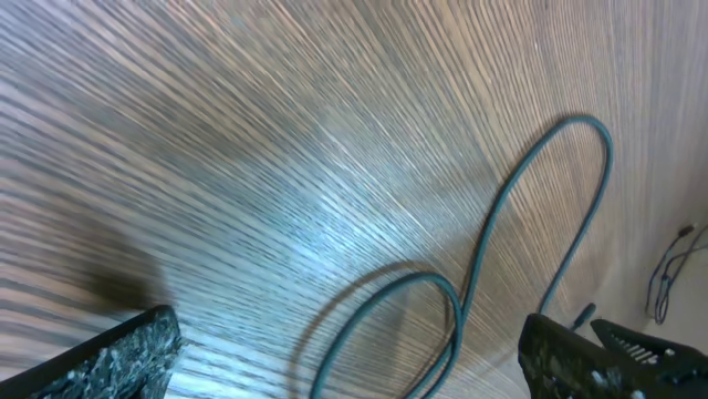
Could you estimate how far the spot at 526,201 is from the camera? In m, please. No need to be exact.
The spot at 526,201 sits about 0.21 m away.
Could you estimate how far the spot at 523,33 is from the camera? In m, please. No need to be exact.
The spot at 523,33 sits about 0.15 m away.
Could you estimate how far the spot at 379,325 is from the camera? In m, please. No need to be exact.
The spot at 379,325 sits about 0.17 m away.
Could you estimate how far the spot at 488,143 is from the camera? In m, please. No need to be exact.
The spot at 488,143 sits about 0.17 m away.
